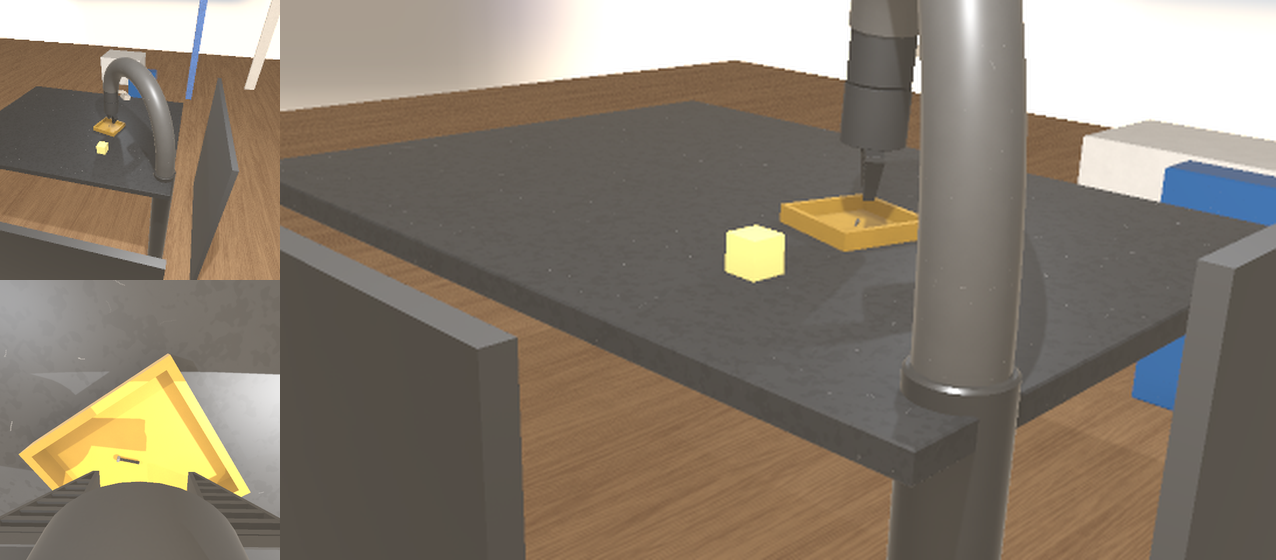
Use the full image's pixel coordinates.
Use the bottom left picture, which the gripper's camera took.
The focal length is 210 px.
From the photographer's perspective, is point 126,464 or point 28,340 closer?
point 28,340

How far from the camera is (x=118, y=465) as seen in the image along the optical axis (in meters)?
0.173

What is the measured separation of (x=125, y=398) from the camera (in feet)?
0.506

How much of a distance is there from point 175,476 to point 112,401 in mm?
83

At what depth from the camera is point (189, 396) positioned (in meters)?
0.134

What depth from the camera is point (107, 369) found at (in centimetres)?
15.1

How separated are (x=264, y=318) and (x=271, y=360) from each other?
2.8cm

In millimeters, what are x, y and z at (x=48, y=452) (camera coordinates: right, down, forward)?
(-72, 26, 172)

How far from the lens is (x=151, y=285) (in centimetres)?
13.3

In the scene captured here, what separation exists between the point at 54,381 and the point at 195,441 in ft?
0.372

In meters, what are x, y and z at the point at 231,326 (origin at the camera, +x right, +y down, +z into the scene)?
(0.060, -0.061, 0.138)

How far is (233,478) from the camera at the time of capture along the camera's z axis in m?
0.153

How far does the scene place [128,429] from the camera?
162 millimetres

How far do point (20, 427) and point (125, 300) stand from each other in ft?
0.399

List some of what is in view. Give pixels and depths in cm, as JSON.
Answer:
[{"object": "bolt", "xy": [126, 460], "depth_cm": 16.7}, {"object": "tray", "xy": [138, 436], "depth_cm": 16.4}]

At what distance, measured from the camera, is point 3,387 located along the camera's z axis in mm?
160
